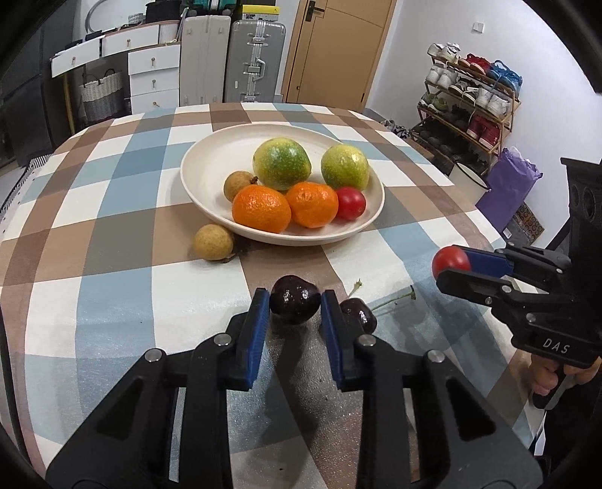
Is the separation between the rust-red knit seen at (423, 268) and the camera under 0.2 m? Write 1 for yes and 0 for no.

There isn't a rust-red knit in this view.

